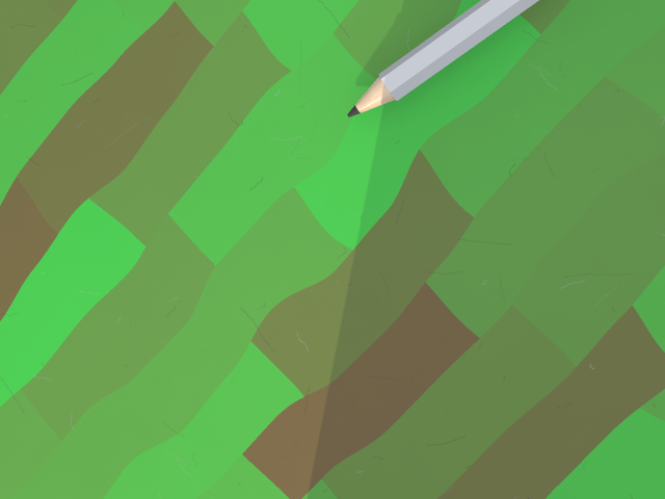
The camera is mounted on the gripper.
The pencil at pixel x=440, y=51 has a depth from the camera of 10.4 in.
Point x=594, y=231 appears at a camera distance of 10.5 in.
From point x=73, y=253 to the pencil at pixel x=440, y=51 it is 5.7 in.
